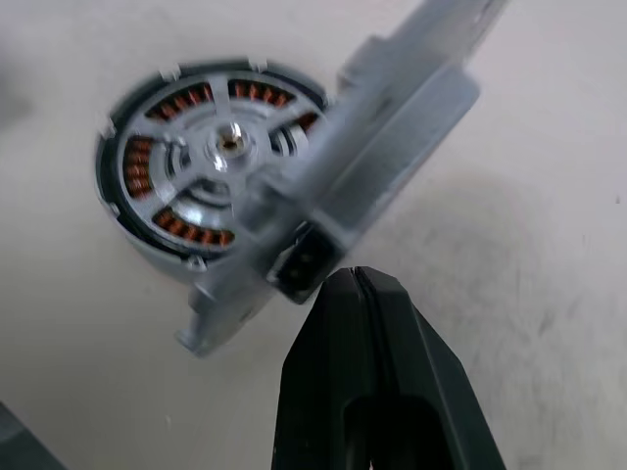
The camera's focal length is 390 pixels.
### Does the camera see the flat grey lid near (392,128) at a greater distance than the spot at (251,91)?
No

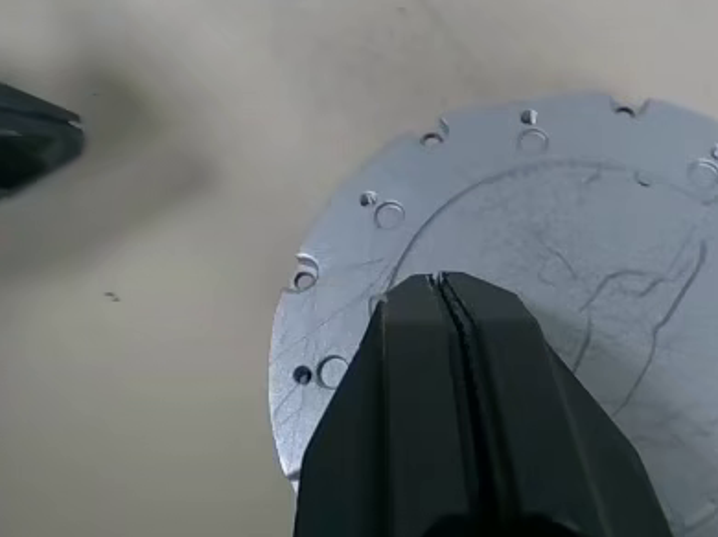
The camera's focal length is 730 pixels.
### Does the camera see the grey lid near (639,306) at a greater distance than the spot at (175,188)?
No

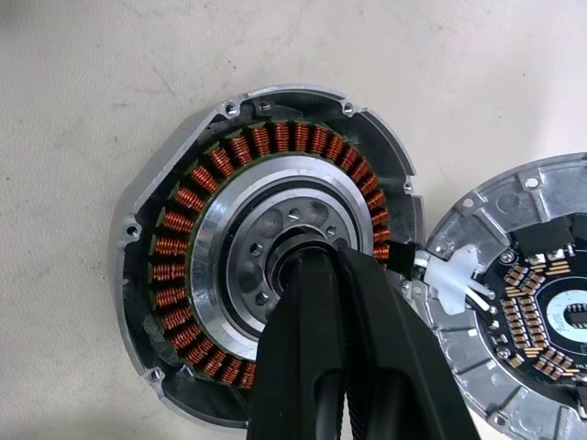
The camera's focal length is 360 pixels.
### Does the camera see the spot at (400,282) at a greater distance than the motor housing near (183,238)?
Yes

